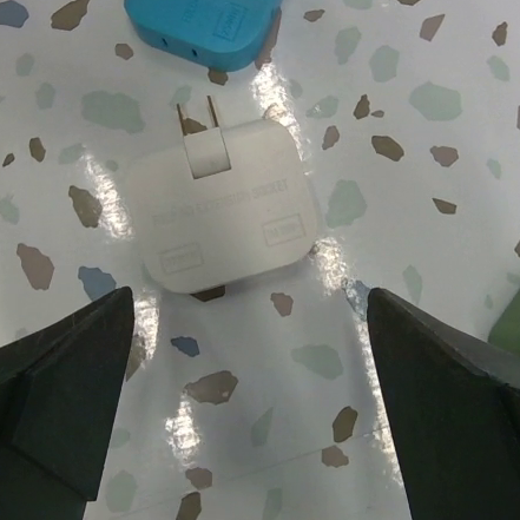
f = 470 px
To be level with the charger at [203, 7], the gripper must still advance 9.9 centimeters.
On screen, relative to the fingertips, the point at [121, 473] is lower.
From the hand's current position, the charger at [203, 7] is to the left.
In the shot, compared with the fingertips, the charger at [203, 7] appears higher.
